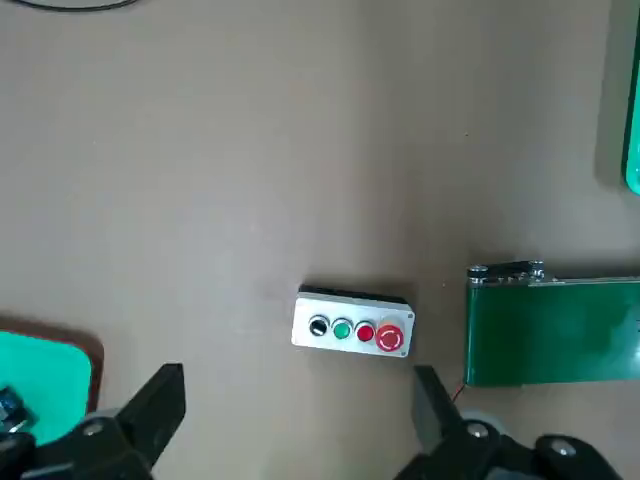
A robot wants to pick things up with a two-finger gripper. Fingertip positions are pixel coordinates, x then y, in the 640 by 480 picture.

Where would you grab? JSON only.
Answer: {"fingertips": [[361, 354], [363, 297]]}

